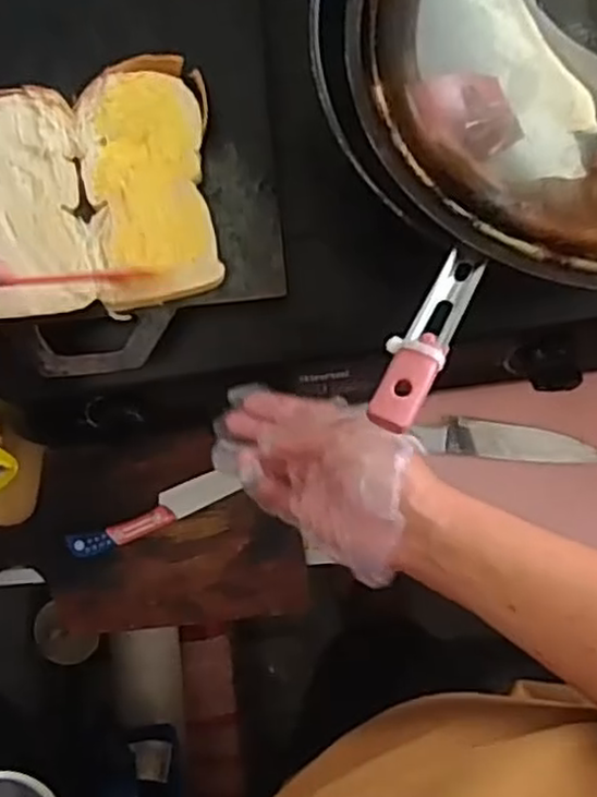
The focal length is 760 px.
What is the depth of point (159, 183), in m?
0.520
